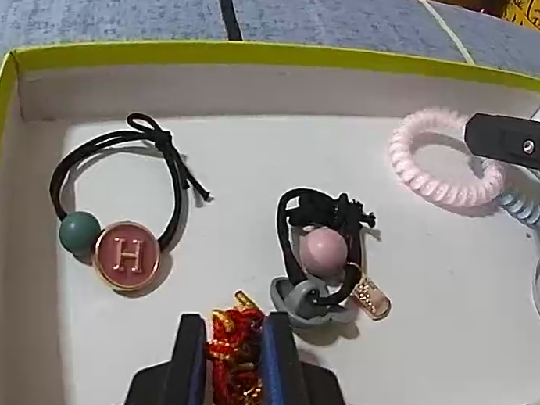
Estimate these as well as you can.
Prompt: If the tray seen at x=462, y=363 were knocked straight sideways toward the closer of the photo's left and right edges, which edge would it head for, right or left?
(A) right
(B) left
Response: A

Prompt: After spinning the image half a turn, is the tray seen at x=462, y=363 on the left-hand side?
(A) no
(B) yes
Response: B

